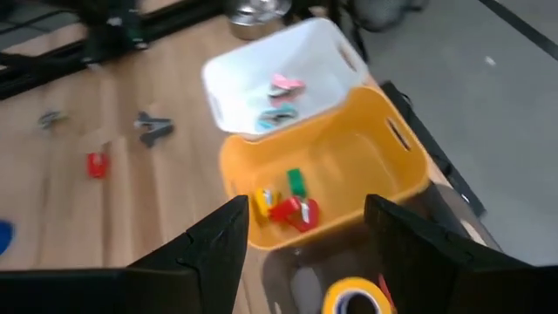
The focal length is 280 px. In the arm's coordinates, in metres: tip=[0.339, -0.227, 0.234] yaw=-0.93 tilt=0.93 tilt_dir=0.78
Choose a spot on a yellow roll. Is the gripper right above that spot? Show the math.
Yellow roll: pixel (357, 300)
Going straight down, the gripper lands at: (333, 287)
Offset right in the image ≈ 0.022 m
Offset up in the image ≈ -0.017 m
Image right, in the arm's axes = (cos(yaw), sin(yaw)) = (cos(-0.93), sin(-0.93)) = (0.598, -0.802)
Image up, in the arm's axes = (-sin(yaw), cos(yaw)) = (0.802, 0.598)
Move = offset right · image right + offset up · image up = 0.022 · (0.598, -0.802) + (-0.017) · (0.802, 0.598) = (0.000, -0.028) m
Target = tip + move = (0.339, -0.227) + (0.000, -0.028) = (0.339, -0.255) m
Length of the move = √(0.000² + (-0.028)²) = 0.028 m
Lined up (within 0.02 m)? 0.028 ≥ 0.02, so no
